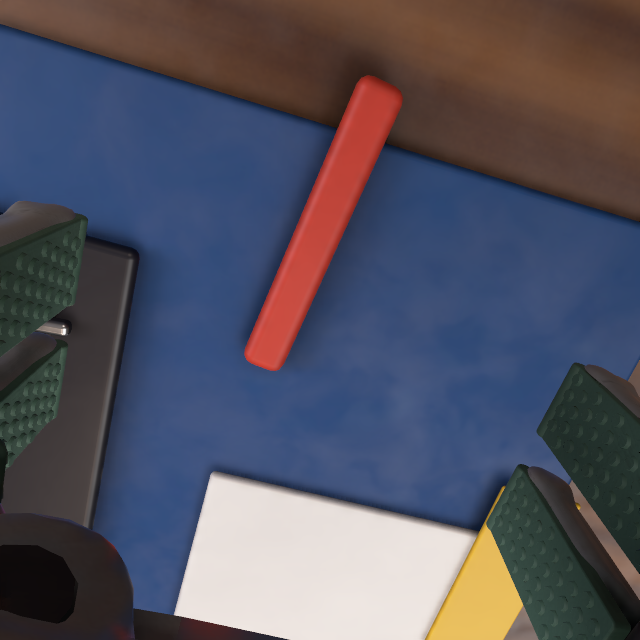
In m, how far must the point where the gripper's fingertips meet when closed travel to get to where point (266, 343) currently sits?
0.148

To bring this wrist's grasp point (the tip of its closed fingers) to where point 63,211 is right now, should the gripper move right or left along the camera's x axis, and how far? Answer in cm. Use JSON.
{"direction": "left", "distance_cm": 4.8}

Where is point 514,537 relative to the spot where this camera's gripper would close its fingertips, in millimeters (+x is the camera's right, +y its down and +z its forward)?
(49, 36, 2)

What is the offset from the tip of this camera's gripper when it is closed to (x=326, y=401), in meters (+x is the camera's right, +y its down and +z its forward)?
(0.006, 0.029, 0.172)

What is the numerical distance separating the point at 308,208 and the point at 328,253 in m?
0.023

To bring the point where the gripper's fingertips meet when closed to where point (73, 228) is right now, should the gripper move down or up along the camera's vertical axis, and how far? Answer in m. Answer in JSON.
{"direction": "up", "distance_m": 0.034}

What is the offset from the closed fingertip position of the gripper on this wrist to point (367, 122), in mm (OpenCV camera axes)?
(23, -102, 107)

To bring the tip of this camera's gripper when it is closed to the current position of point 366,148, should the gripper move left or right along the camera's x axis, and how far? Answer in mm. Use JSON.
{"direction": "right", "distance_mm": 23}

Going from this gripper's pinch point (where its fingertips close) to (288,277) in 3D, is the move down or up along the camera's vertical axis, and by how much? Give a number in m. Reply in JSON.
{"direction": "up", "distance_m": 0.037}

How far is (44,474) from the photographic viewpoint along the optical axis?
0.305 m

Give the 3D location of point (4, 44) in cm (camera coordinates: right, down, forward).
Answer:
(-13.7, -11.9, 23.3)

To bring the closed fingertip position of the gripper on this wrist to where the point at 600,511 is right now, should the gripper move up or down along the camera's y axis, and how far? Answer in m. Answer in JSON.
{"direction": "down", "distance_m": 0.021}

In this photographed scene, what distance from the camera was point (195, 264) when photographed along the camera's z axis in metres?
0.270

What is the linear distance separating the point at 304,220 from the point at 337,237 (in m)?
0.018

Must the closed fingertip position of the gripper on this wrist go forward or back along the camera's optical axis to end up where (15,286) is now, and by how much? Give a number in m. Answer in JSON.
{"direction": "back", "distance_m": 0.039}

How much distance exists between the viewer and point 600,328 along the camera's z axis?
0.285m

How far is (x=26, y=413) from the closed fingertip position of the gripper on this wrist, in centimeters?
6.1

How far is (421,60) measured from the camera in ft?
0.802

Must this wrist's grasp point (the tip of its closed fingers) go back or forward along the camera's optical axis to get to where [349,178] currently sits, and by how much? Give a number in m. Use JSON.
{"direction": "forward", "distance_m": 0.116}

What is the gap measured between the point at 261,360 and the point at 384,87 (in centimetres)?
14.1
